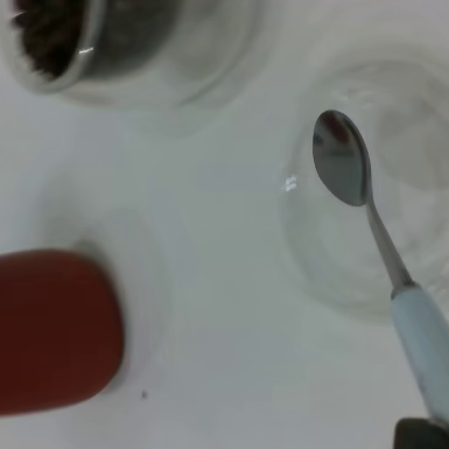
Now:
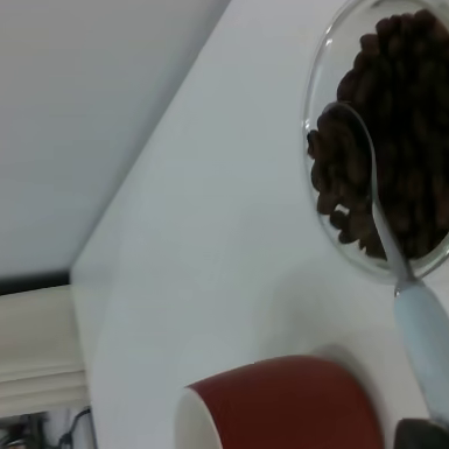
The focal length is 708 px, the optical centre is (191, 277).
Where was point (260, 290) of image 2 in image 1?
[24, 217]
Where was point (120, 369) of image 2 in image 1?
out of view
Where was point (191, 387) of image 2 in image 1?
out of view
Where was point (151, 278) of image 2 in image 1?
out of view
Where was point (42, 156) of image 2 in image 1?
out of view
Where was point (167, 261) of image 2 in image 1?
out of view
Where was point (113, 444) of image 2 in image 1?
out of view
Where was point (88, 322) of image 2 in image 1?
out of view
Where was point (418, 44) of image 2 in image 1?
out of view
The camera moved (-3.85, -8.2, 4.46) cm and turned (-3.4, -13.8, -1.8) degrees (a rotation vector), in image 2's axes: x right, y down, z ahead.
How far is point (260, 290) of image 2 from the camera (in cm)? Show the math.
Same point in image 1: (24, 217)
Lens distortion: small
With the camera's turn undone = (24, 217) rotated by (3.4, 13.8, 1.8) degrees = (200, 174)
Disparity in y = 174 - 290 = -116 px
Pixels from centre = 174 - 277 = -103 px
Depth = (focal length * move down - pixels from centre * move ahead) / disparity = (708 * (-8.2) - (-103) * 4.46) / (-116) = (-5805.6 - (-459.38)) / (-116) = -5346.22 / (-116) = 46.1 cm
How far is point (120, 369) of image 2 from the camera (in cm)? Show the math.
Same point in image 1: out of view, so can't triangulate
Depth by eye ~ 79.9 cm
